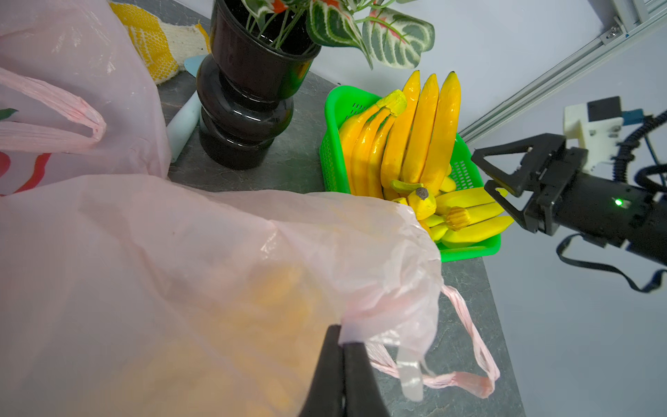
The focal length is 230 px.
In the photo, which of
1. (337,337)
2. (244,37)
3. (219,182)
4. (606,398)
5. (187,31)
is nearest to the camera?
(337,337)

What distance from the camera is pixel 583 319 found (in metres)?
0.462

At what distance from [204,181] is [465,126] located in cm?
72.4

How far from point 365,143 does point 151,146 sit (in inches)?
11.68

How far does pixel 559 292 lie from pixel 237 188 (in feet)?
2.188

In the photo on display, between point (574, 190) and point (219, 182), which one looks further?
point (219, 182)

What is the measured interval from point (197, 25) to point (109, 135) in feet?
0.800

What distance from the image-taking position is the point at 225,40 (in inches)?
7.36

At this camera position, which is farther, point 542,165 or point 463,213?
point 463,213

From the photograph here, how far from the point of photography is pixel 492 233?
432 millimetres

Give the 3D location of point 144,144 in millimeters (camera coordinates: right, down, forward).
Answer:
(-183, -58, 228)

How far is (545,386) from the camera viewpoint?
0.488 meters

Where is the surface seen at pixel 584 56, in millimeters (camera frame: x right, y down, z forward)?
(553, -313, 503)

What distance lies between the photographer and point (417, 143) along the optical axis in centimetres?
38.8

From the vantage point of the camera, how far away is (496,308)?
1.790ft

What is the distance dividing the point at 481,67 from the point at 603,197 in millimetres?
459

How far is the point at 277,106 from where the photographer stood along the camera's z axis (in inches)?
10.36

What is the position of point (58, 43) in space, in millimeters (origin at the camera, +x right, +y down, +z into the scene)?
(-225, -126, 192)

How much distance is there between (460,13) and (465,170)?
0.929ft

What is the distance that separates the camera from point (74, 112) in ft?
0.637

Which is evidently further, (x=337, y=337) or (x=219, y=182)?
(x=219, y=182)

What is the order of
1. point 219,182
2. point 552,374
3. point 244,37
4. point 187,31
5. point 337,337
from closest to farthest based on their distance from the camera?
point 337,337, point 244,37, point 219,182, point 187,31, point 552,374

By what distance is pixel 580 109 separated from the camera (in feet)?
0.798
